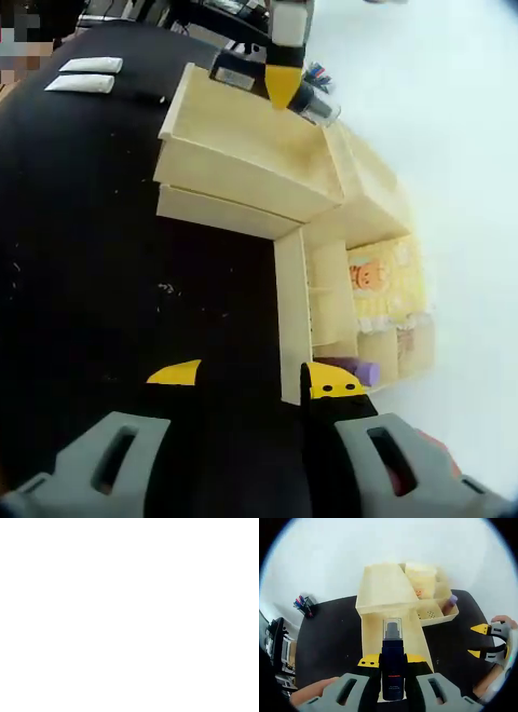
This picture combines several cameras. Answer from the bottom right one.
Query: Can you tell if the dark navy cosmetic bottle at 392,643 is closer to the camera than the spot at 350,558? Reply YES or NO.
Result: YES
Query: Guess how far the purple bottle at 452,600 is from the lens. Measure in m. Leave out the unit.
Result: 0.245
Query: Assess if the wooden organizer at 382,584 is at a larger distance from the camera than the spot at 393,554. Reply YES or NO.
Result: NO
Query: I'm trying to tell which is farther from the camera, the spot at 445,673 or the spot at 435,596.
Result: spot at 435,596
